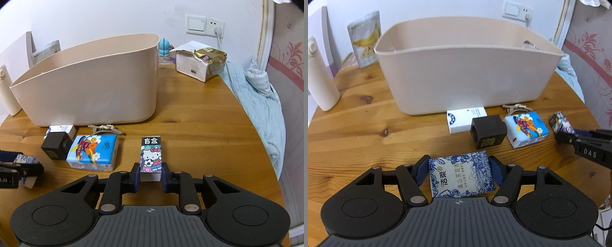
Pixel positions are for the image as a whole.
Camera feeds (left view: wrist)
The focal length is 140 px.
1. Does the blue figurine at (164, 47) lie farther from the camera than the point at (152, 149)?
yes
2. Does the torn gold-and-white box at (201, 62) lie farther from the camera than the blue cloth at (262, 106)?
no
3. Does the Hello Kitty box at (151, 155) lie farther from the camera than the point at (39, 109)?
no
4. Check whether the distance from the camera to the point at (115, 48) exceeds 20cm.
yes
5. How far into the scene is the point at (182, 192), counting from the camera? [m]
Roughly 0.070m from the viewpoint.
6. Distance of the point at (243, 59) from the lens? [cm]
Estimated at 52.8cm.
